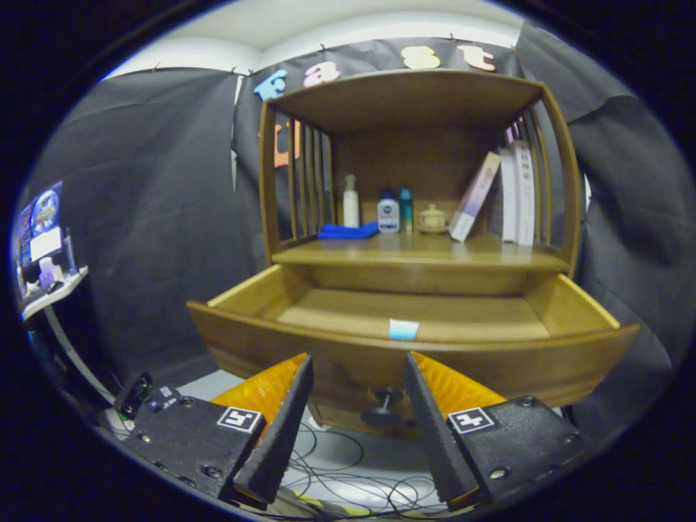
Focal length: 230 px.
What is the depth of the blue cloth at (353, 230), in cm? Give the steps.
Real span ≈ 16.2 cm
Edge pixels: (318, 232), (379, 230)
Span in pixels = √((379 - 318)² + (232 - 230)²) = 61 px
Depth = focal length × real span / span in pixels = 230 × 16.2 / 61 = 61.1 cm
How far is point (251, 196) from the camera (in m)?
1.09
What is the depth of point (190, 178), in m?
0.78
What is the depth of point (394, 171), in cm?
63.4
